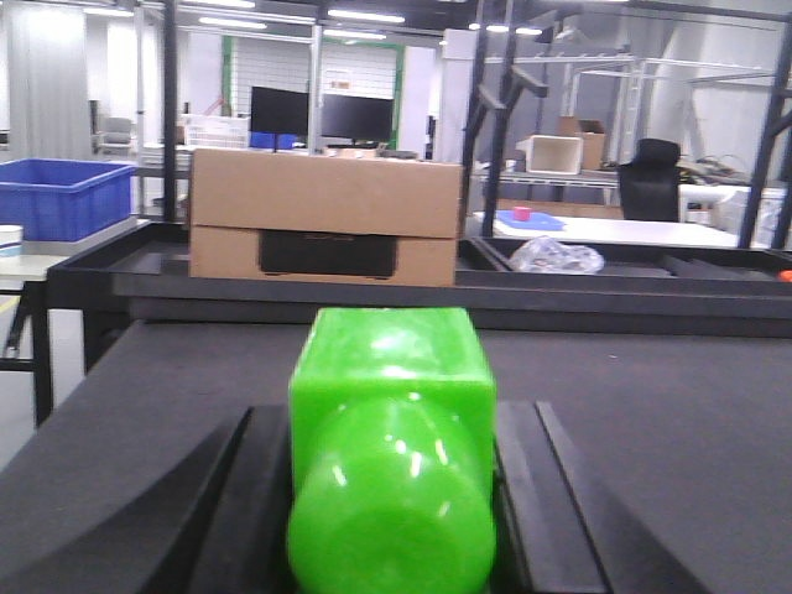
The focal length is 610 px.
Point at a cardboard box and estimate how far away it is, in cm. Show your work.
Position in the image: (324, 228)
Endpoints: (191, 212), (458, 223)
Span in the image = sqrt((458 - 191)^2 + (223 - 212)^2) = 267 px
Physical span ≈ 43.4 cm
Distance = focal length * physical span / span in the image = 610 * 43.4 / 267 = 99.2 cm
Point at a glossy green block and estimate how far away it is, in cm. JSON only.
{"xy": [390, 496], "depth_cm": 8.0}
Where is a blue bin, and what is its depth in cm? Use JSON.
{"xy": [62, 199], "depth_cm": 143.5}
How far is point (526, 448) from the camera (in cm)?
9.7
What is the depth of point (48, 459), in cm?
62.2
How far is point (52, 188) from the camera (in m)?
1.420
